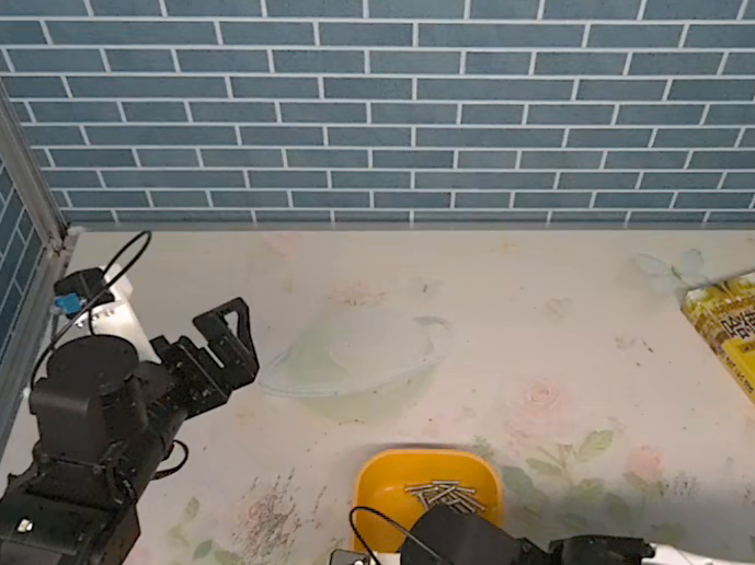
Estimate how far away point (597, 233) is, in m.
1.257
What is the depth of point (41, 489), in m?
0.542
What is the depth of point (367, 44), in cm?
102.7
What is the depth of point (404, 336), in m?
1.102
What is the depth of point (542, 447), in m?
1.000
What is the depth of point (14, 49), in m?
1.035
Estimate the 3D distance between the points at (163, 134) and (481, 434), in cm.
60.6
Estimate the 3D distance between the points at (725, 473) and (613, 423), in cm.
14.4
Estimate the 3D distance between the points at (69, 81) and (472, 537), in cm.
85.0
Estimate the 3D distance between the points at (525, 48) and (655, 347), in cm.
43.5
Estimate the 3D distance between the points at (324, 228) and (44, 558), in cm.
83.3
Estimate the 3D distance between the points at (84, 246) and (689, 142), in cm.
90.6
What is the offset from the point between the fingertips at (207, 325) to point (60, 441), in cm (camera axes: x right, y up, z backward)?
-4.0, -6.7, 21.6
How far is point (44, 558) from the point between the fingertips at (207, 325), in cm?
27.8
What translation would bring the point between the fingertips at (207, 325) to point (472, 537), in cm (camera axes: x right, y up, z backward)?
22.6, -13.9, 18.0
